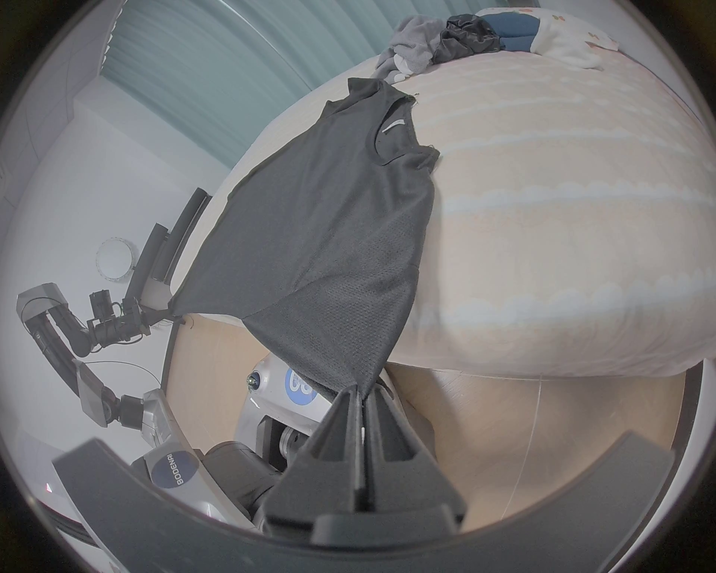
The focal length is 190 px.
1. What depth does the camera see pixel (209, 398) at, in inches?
The depth is 38.1 in.
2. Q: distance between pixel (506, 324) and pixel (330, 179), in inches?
About 9.2 in apart.
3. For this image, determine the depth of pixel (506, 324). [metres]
The camera is 0.096 m from pixel (506, 324).
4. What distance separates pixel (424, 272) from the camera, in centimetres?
12.4 cm or so.
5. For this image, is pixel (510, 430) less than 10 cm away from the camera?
no
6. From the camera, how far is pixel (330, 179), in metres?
Roughly 0.222 m from the viewpoint.
